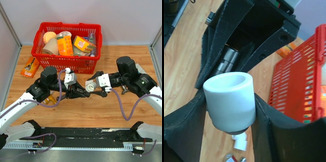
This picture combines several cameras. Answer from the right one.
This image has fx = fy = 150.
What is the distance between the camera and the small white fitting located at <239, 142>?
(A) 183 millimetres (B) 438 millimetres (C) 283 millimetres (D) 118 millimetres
(B)
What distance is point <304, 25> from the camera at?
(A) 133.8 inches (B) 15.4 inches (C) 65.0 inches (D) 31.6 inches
(D)
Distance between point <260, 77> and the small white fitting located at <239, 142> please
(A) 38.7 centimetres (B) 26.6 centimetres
(B)
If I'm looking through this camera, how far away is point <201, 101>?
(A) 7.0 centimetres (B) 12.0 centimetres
(B)
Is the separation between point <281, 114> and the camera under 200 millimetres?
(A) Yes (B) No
(A)
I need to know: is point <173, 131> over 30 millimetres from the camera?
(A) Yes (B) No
(A)
